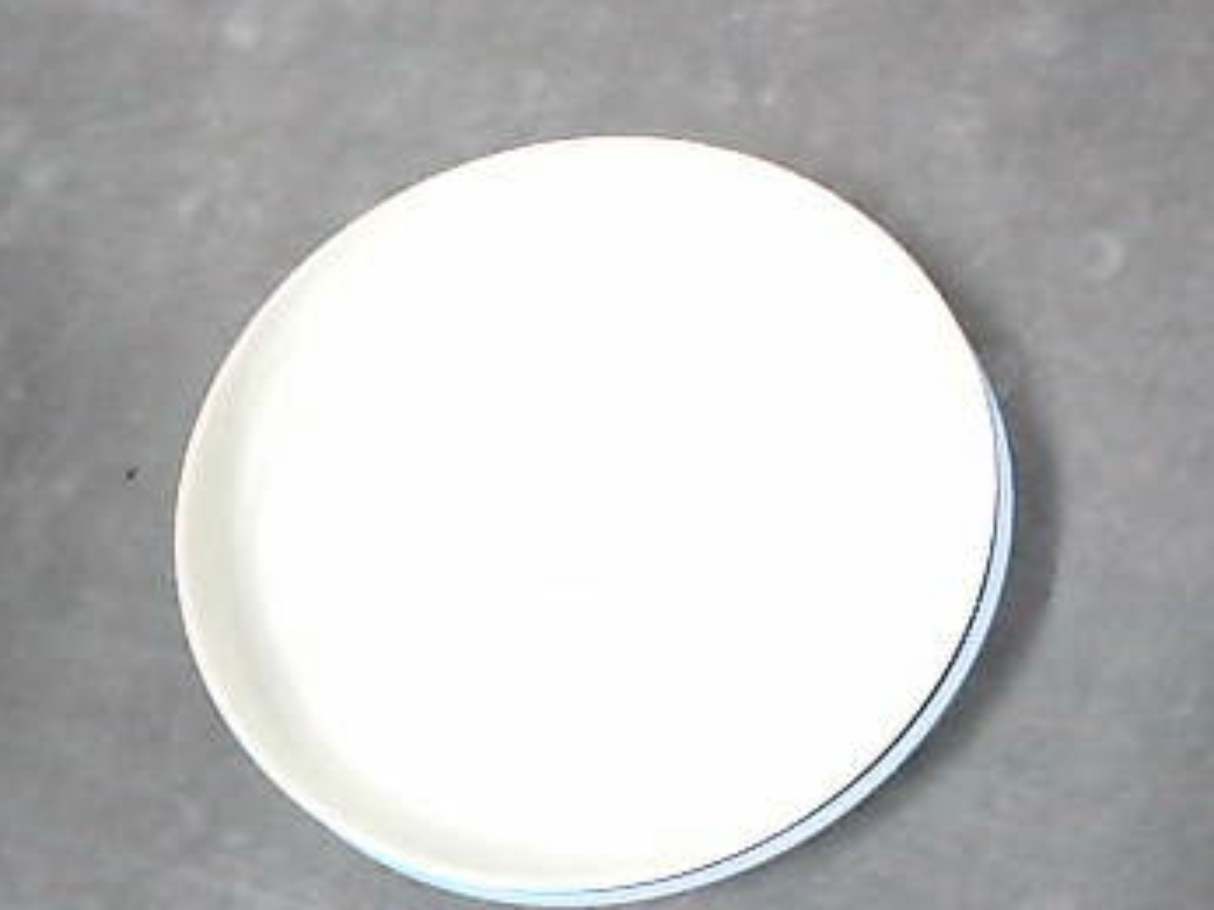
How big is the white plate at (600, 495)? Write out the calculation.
Real size: about 20.4 cm
Edges: (221, 707), (960, 337)
Size in pixels = sqrt((960 - 221)^2 + (707 - 337)^2) = 826 px
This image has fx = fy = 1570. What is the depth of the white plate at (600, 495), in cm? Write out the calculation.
Distance from the camera = focal length * real size / size in pixels = 1570 * 20.4 / 826 = 38.8 cm
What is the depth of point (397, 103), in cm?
49.6
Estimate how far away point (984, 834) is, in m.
0.360
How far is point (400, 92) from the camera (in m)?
0.498
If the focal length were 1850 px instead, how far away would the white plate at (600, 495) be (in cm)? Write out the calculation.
Distance from the camera = focal length * real size / size in pixels = 1850 * 20.4 / 826 = 45.7 cm
